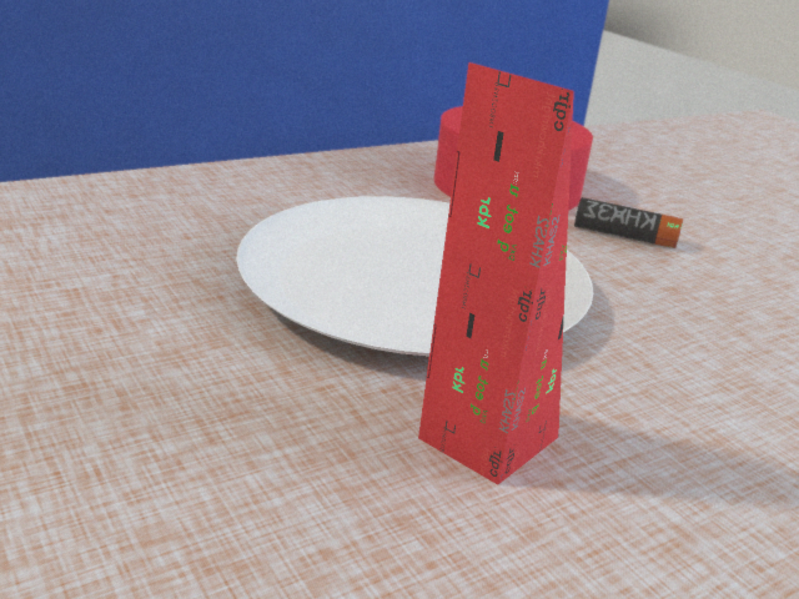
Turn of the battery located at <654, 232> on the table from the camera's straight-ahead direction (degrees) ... 73
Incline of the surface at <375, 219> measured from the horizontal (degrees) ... 22
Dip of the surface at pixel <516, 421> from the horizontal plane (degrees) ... 89
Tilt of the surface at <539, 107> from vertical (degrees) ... 0
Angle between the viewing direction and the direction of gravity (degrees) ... 63
